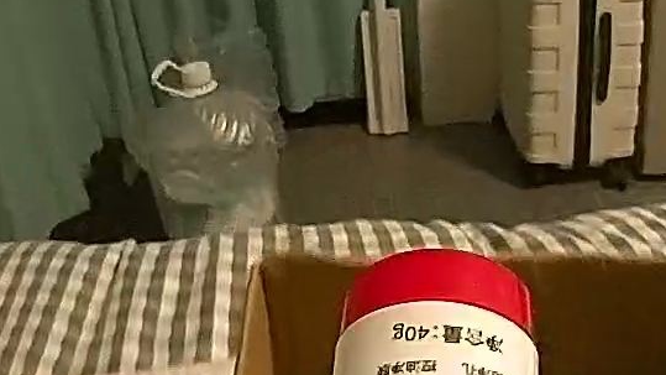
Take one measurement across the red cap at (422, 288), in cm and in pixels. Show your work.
Physical size ≈ 3.1 cm
Edge pixels: (351, 287), (527, 291)
Size in the image = √((527 − 351)² + (291 − 287)²) = 176 px
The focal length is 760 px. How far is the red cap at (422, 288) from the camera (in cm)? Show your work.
Distance = focal length × physical size ÷ size in the image = 760 × 3.1 ÷ 176 = 13.4 cm
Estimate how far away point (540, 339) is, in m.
0.323
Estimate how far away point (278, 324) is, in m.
0.295
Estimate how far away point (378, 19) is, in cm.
204.6
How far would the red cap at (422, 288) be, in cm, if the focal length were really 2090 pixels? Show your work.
Distance = focal length × physical size ÷ size in the image = 2090 × 3.1 ÷ 176 = 36.8 cm
